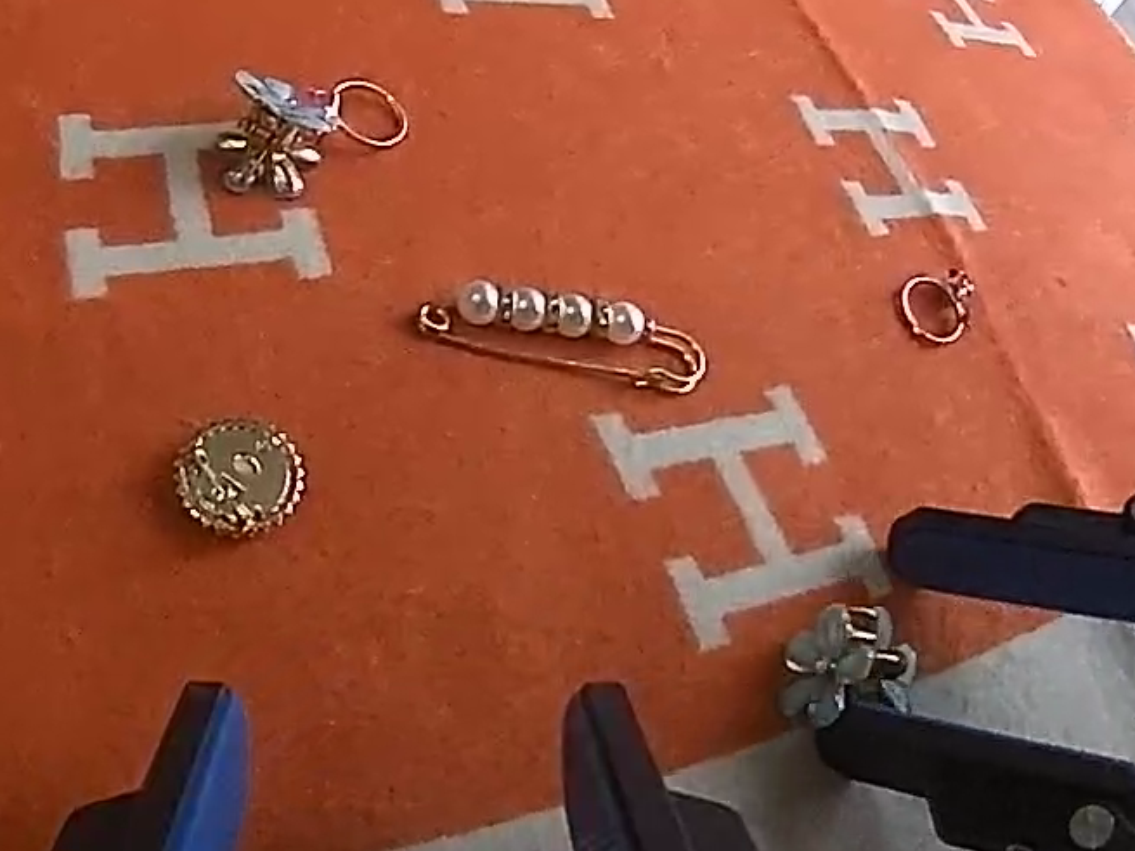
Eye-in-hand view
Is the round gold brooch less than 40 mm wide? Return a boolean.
true
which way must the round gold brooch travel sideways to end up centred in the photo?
right
